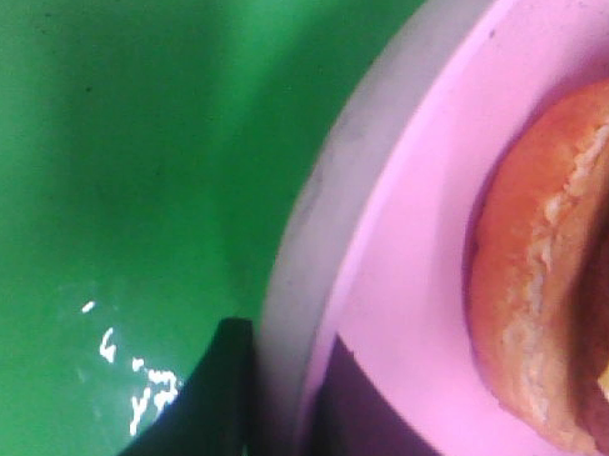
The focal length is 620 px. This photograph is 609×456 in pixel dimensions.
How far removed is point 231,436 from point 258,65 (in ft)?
0.394

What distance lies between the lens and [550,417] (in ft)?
0.518

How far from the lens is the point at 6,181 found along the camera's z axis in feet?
0.492

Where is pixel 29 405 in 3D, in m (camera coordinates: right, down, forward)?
(-0.073, 0.047, 0.166)

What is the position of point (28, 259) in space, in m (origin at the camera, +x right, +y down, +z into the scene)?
(-0.070, 0.008, 0.157)

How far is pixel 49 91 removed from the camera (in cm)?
14.9

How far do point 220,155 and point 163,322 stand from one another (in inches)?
2.00

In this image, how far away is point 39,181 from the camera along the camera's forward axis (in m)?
0.153

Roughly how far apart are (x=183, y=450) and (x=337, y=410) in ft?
0.074

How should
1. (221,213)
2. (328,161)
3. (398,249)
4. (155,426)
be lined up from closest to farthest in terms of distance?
(155,426) < (328,161) < (398,249) < (221,213)

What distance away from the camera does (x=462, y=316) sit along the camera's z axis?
16.4 cm

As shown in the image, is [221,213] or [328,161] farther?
[221,213]

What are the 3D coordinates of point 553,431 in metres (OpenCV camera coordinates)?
(0.061, 0.050, 0.160)

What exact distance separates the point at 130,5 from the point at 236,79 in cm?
3.4

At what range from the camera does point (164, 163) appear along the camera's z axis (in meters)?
0.168

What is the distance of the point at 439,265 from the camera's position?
15.5cm

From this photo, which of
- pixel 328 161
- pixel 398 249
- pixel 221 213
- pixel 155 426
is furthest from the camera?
pixel 221 213

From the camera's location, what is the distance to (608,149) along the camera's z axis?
14.7 cm

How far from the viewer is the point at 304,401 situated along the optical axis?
9.3 centimetres

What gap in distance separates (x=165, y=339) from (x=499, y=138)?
10.6 cm

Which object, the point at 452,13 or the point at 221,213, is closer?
the point at 452,13

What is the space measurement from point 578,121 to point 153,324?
122mm

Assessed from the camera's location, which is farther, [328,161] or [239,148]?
[239,148]
